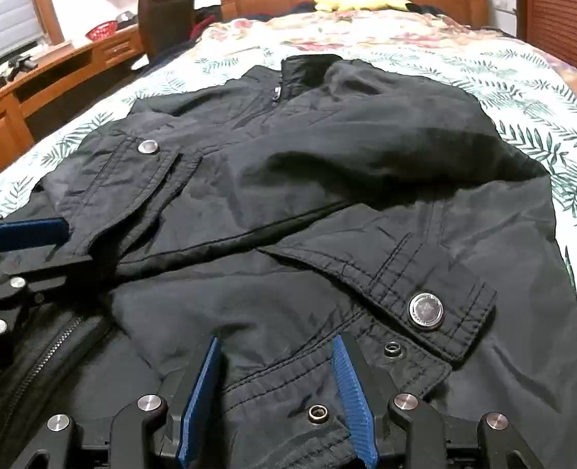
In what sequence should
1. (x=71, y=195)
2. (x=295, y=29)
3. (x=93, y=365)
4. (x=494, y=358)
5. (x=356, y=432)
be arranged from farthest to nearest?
1. (x=295, y=29)
2. (x=71, y=195)
3. (x=93, y=365)
4. (x=494, y=358)
5. (x=356, y=432)

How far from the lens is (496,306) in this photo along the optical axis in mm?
118

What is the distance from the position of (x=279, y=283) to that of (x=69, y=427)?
100mm

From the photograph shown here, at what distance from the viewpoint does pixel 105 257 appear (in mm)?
159

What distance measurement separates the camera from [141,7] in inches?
36.94

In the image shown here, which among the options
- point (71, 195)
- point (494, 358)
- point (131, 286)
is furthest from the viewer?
point (71, 195)

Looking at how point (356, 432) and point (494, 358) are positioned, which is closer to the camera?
point (356, 432)

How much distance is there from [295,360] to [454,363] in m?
0.063

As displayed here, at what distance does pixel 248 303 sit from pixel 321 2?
1.555 meters

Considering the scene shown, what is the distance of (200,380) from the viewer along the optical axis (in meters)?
0.084

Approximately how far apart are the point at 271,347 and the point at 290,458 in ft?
0.147

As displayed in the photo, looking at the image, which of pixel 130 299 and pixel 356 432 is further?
pixel 130 299

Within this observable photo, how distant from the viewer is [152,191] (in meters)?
0.187

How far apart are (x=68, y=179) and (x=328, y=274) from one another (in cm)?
32.2

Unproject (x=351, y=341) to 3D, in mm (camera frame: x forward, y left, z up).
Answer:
(106, -23, -37)

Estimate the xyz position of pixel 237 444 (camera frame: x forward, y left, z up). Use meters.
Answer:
(0.085, 0.016, -0.067)

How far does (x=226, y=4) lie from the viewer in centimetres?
145.4

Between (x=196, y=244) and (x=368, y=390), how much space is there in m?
0.115

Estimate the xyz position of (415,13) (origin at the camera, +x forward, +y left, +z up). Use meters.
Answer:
(1.058, -0.555, 0.981)

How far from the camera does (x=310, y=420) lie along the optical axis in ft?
0.300

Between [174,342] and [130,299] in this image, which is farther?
[130,299]

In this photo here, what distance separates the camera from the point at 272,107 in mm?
361

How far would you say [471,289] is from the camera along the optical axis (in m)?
0.123
